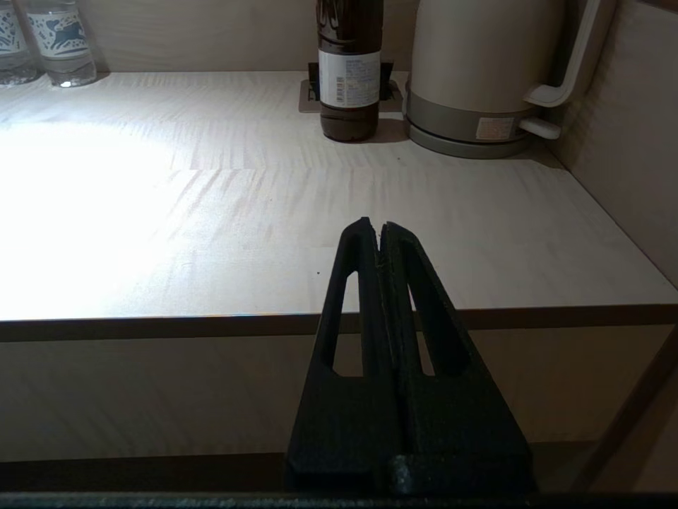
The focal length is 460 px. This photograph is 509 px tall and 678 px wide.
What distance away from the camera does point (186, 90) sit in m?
0.627

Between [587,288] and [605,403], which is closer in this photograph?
[587,288]

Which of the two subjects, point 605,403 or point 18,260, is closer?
point 18,260

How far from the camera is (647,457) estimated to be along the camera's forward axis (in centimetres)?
36.0

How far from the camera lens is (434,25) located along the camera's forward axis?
420 mm

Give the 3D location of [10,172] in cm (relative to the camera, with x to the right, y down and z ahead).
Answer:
(-31.3, -7.8, 43.6)

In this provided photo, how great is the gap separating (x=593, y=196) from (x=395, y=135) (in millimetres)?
209

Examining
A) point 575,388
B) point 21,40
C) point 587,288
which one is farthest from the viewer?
point 21,40

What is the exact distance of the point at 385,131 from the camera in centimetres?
50.9

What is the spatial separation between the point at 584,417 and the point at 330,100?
37.3 centimetres

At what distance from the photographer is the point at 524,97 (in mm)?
419

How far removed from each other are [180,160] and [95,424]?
0.251 m

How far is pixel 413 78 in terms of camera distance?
0.468 m

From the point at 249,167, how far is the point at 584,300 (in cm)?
31.2

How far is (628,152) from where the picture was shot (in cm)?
35.1

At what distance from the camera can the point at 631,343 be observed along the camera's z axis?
316 millimetres

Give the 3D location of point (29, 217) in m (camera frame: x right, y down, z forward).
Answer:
(-0.253, -0.030, 0.373)

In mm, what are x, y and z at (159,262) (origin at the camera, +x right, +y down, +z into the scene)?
(-129, 6, 329)

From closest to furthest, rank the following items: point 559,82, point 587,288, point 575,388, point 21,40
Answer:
point 587,288 < point 575,388 < point 559,82 < point 21,40

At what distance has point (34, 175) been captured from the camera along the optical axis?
0.431 m

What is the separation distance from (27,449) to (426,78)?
476mm

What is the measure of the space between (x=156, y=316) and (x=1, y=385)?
0.131 metres

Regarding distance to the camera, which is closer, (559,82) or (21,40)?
(559,82)
